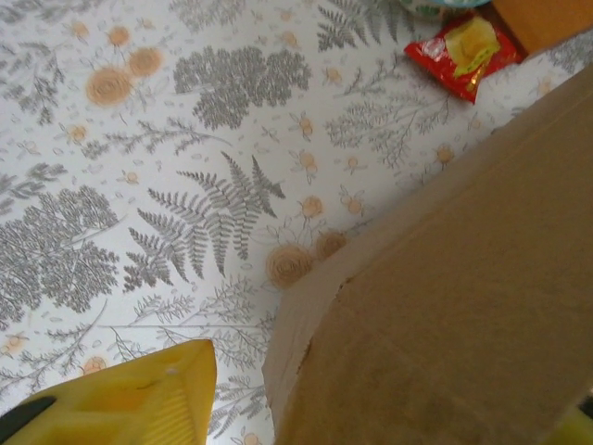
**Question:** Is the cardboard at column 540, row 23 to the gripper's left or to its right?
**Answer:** right

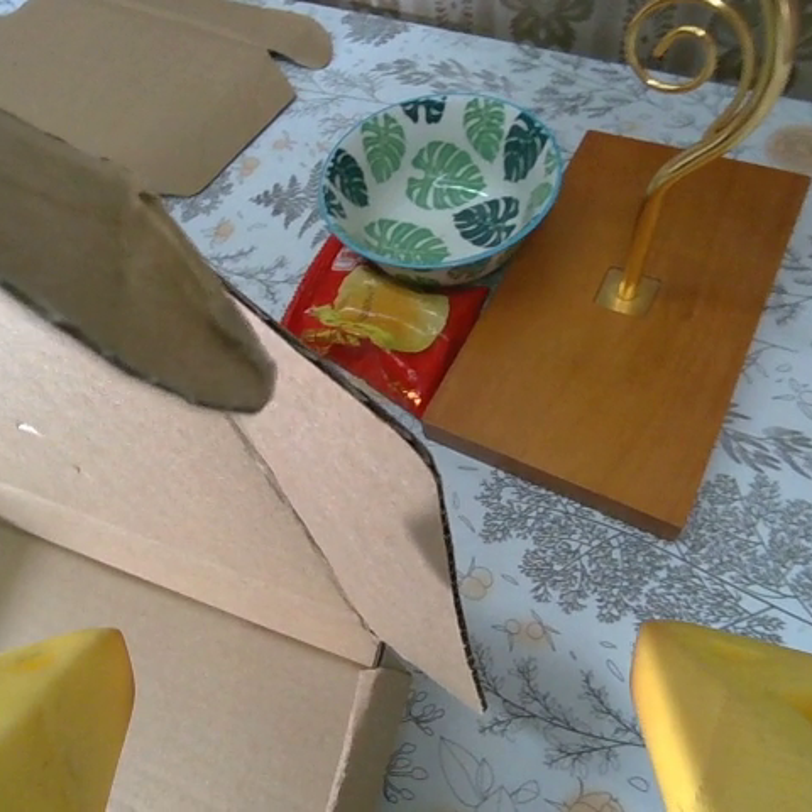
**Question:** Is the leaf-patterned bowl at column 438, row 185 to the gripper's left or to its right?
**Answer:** right

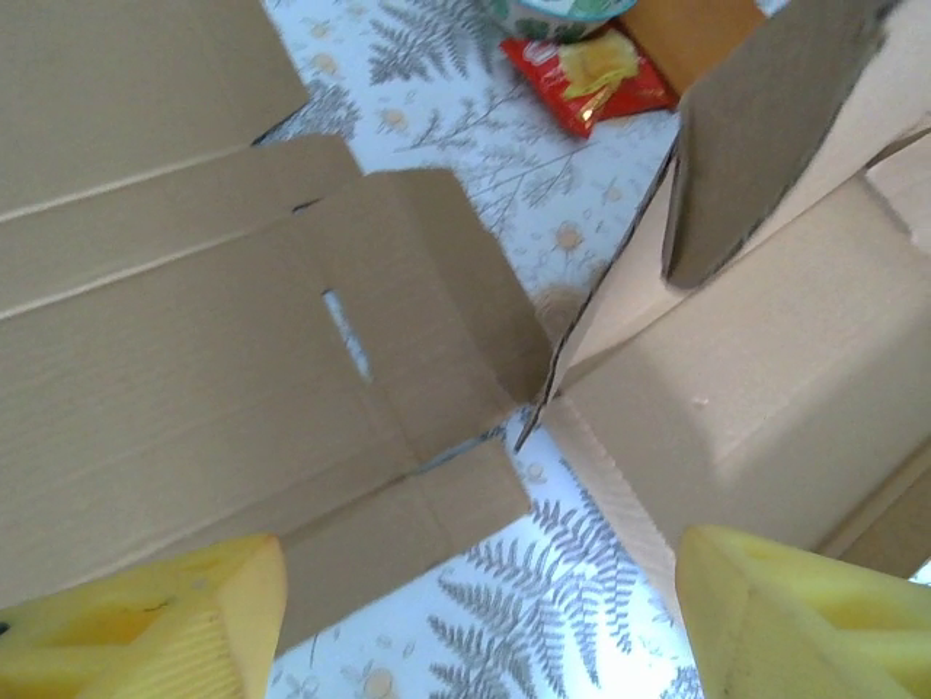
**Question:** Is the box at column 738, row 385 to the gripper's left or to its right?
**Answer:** right

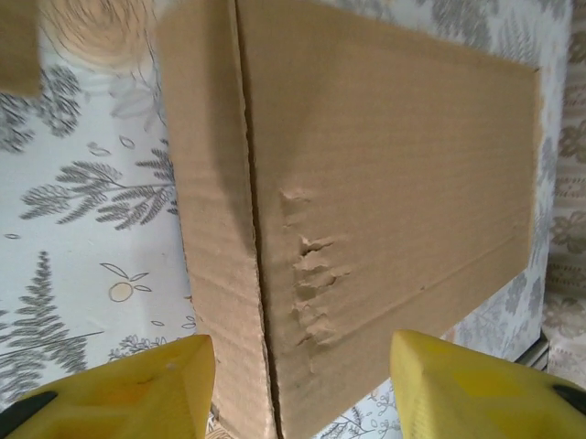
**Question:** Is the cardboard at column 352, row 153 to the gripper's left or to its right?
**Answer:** right

